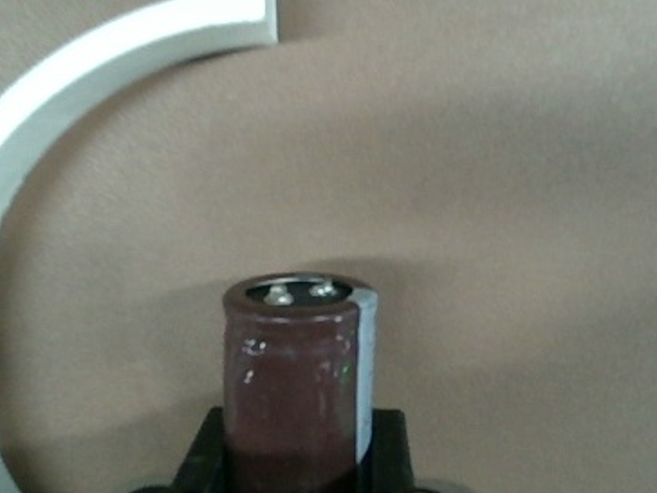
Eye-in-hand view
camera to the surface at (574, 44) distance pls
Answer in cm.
About 16.5 centimeters.
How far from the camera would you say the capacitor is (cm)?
About 12.7 centimeters.
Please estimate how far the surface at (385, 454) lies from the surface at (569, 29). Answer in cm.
About 10.7 centimeters.
